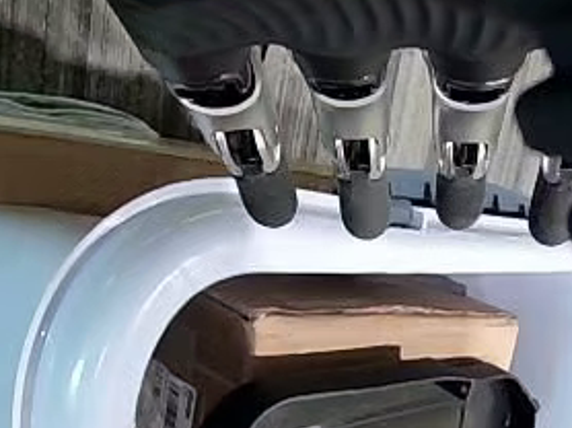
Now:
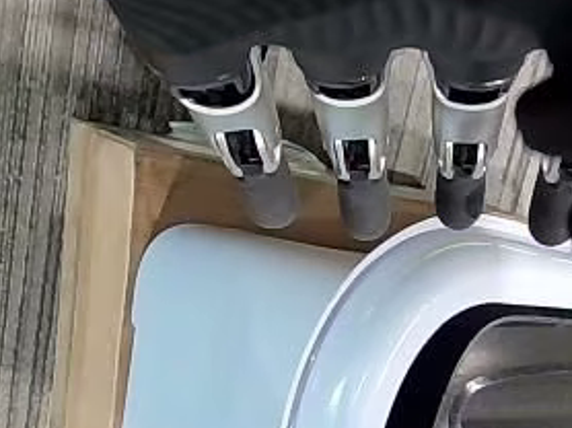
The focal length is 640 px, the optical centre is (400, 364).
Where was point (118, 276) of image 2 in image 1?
out of view
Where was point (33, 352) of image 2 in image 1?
out of view
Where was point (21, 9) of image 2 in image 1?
out of view
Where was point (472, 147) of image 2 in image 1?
on the gripper
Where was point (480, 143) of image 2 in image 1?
on the gripper
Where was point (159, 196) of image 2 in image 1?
out of view
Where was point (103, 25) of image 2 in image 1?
out of view
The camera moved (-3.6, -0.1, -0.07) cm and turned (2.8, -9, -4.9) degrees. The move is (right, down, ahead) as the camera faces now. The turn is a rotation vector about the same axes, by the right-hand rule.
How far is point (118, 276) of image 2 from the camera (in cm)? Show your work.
In image 1: out of view, so can't triangulate
Depth ~ 39.7 cm
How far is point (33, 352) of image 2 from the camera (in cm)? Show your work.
In image 1: out of view, so can't triangulate
Depth ~ 54.2 cm
